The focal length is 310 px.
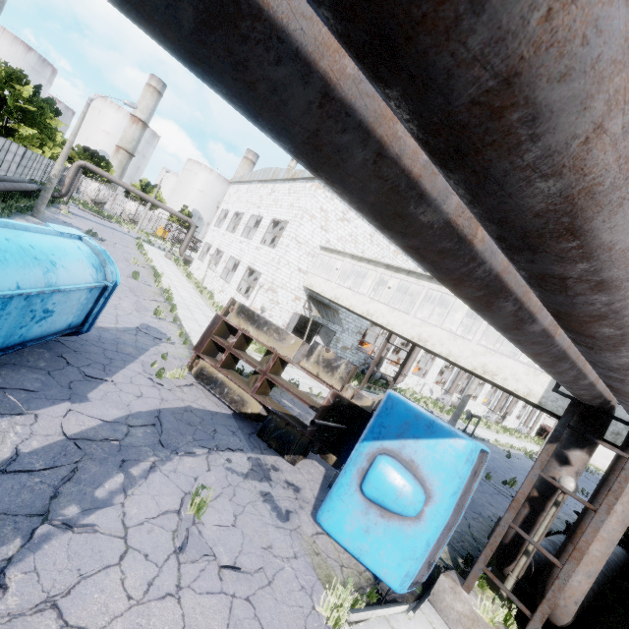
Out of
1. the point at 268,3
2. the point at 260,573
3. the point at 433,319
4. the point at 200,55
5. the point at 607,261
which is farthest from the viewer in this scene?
the point at 433,319

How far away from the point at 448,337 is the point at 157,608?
39.5 feet

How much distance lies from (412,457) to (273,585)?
296 centimetres

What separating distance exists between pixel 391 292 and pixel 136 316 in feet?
65.7

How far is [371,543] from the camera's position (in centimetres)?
536

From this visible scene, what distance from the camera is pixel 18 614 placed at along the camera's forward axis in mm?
3172

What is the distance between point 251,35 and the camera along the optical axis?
1.10 meters

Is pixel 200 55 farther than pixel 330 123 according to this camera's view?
No

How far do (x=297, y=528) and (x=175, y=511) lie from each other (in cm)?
243

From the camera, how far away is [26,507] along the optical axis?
13.5 ft

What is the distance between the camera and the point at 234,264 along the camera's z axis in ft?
125

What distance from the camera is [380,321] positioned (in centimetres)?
1584

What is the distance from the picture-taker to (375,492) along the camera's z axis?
5.33 metres

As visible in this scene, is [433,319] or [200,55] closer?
[200,55]

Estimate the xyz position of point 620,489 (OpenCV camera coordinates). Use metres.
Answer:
(4.89, 2.80, 5.02)

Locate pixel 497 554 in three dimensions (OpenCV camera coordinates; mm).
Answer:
(3875, 5080, 6648)

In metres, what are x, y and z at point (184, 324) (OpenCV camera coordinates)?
(-6.26, 0.50, 15.11)

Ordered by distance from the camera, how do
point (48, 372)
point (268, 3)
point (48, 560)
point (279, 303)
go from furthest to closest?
point (279, 303) > point (48, 372) > point (48, 560) > point (268, 3)

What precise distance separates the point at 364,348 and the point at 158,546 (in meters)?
28.0

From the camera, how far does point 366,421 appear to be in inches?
316

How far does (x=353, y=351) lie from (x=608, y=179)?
26.4 m

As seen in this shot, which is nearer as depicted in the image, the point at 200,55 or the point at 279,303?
the point at 200,55

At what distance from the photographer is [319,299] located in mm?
23438
